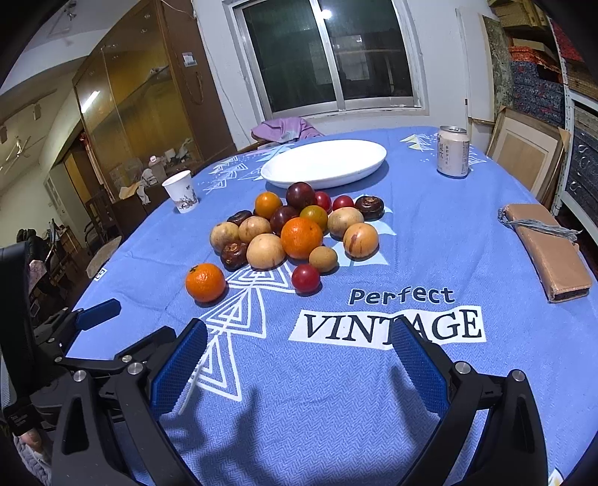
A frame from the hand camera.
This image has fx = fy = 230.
Q1. the tangerine at <302, 235> how wide
[inches] Roughly is fine. Don't use digits.
A1. Two inches.

Q2. Report the depth value at the white oval plate at <327, 164>. [inches] Roughly is fine. Don't use digits.
A2. Nineteen inches.

Q3. Looking at this photo, what's the depth of the drink can at <453, 140>, in inches? Roughly is fine. Don't use digits.
A3. Twelve inches.

